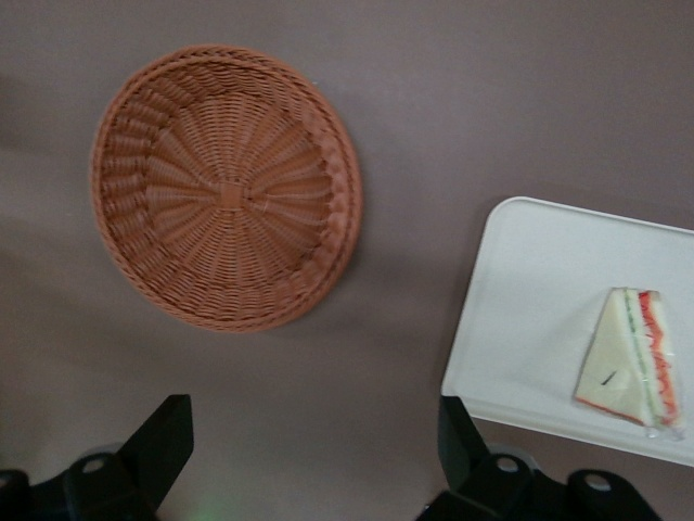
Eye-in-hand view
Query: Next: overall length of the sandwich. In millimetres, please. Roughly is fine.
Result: About 148 mm
